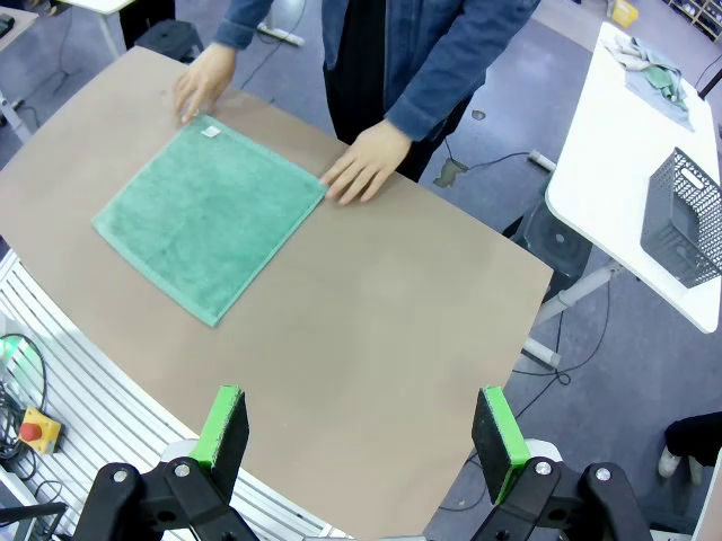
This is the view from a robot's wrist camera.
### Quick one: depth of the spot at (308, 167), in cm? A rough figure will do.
77 cm.

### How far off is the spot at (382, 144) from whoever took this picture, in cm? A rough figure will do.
70 cm.

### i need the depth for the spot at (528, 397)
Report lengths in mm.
1553 mm.

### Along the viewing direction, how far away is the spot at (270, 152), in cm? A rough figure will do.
77 cm.

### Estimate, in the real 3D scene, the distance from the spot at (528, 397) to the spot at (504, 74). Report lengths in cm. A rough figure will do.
195 cm.

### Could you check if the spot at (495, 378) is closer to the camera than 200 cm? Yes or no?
Yes.

